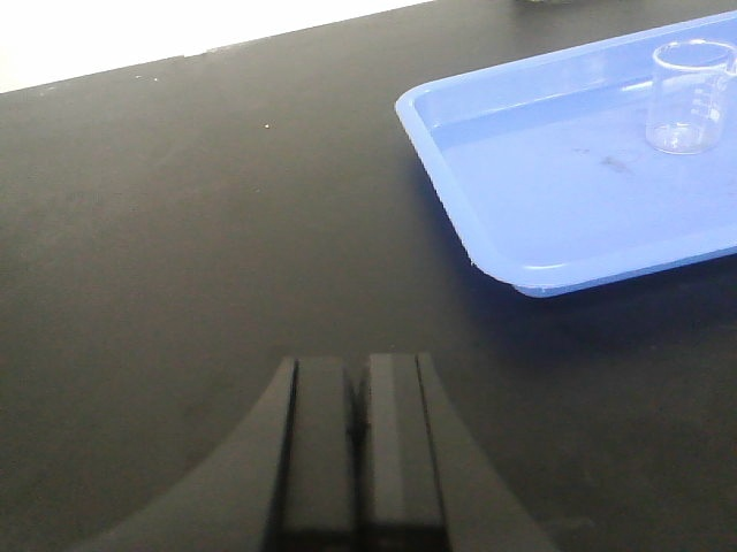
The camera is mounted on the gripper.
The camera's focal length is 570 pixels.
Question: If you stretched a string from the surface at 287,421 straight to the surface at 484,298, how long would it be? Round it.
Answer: About 0.22m.

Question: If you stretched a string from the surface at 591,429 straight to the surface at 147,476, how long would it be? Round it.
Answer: About 0.19m.

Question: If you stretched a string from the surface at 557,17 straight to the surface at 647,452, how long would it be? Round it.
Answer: About 0.54m.

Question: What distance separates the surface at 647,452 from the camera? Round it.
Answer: It's 0.22m away.

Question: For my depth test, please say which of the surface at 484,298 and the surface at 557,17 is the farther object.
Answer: It would be the surface at 557,17.

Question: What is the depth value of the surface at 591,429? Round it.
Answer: I'd say 0.23m.

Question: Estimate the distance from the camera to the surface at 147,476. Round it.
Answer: It's 0.25m away.

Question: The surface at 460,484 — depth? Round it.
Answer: It's 0.08m away.

